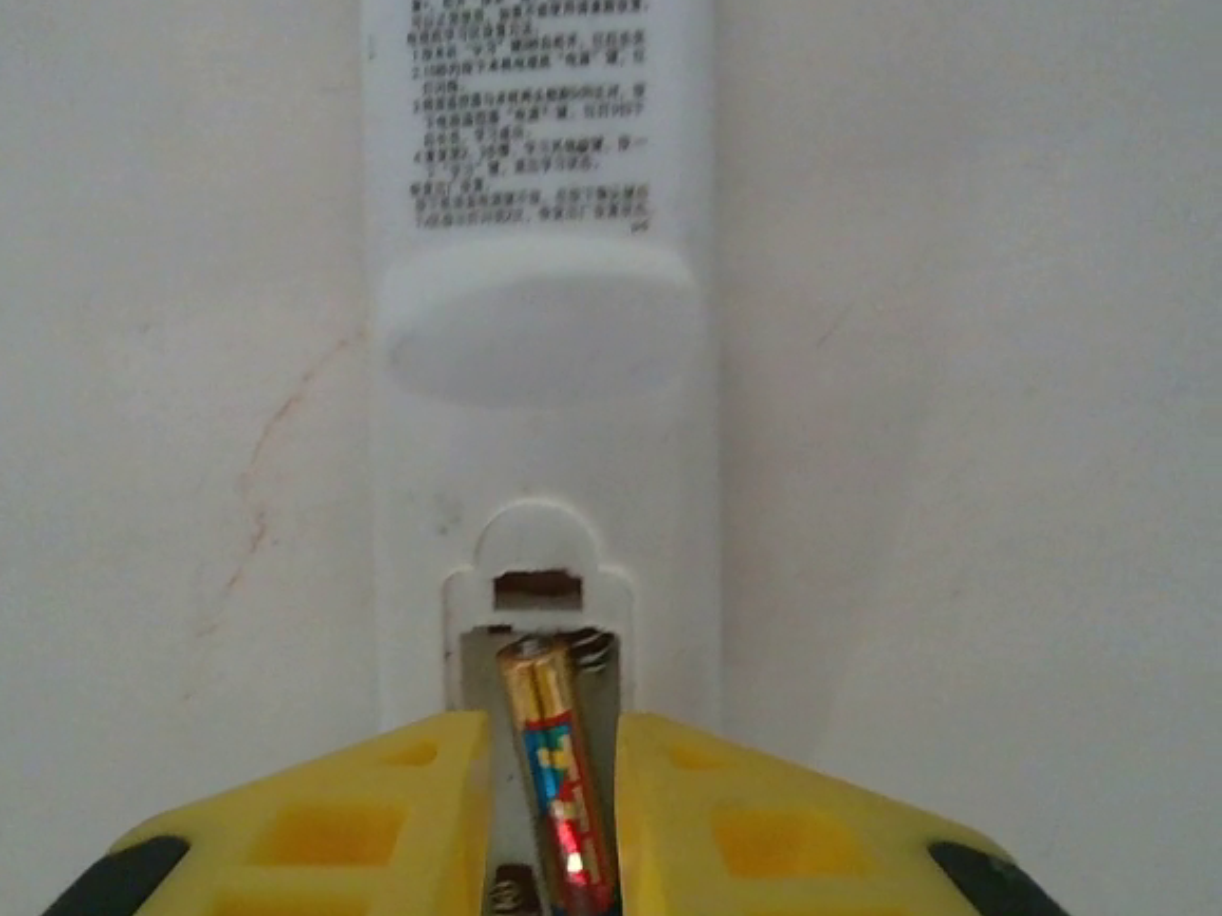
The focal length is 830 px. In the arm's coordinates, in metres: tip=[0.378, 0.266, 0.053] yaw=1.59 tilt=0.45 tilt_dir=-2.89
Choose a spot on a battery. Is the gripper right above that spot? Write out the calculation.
Battery: at (560, 792)
Where the gripper would land: (565, 711)
Gap right in the picture ≈ -0.001 m
Gap up in the picture ≈ -0.010 m
Picture right, in the arm's axes = (cos(yaw), sin(yaw)) = (cos(1.59), sin(1.59)) = (-0.019, 1.000)
Picture up, in the arm's axes = (-sin(yaw), cos(yaw)) = (-1.000, -0.019)
Move = gap right * picture right + gap up * picture up = -0.001 * (-0.019, 1.000) + (-0.010) * (-1.000, -0.019) = (0.010, -0.001) m
New position = tip + move = (0.378, 0.266) + (0.010, -0.001) = (0.388, 0.265) m
Distance to move = sqrt(0.010^2 + (-0.001)^2) = 0.010 m
Lined up (within 0.02 m)? 0.010 < 0.02, so yes
